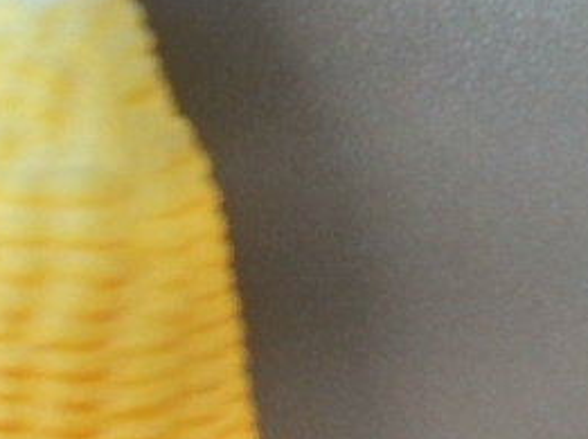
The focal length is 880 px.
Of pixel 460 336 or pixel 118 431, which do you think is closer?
pixel 118 431

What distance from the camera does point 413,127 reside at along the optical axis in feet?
0.444

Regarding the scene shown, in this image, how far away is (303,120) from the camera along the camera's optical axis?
0.441 ft

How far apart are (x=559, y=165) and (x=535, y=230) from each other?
0.034ft

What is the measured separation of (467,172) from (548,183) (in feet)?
0.041

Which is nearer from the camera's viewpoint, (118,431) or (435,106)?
(118,431)

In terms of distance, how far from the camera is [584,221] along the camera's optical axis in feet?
0.461

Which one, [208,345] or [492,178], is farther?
[492,178]

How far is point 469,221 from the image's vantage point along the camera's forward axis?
13.9cm

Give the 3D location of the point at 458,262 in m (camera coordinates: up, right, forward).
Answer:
(-0.007, 0.025, 0.141)

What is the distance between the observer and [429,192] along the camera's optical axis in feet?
0.452

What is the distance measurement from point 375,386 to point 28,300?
62 mm

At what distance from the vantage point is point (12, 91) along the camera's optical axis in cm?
11.2

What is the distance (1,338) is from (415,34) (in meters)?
0.073

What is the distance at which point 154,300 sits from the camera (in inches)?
4.37

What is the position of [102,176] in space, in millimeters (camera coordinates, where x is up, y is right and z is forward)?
(5, -24, 110)

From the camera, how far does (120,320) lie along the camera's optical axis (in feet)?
0.358

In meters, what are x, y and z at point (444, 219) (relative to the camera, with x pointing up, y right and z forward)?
(0.000, 0.023, 0.139)

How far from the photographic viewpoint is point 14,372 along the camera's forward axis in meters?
0.108

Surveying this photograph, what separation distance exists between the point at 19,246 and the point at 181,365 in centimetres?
2.6
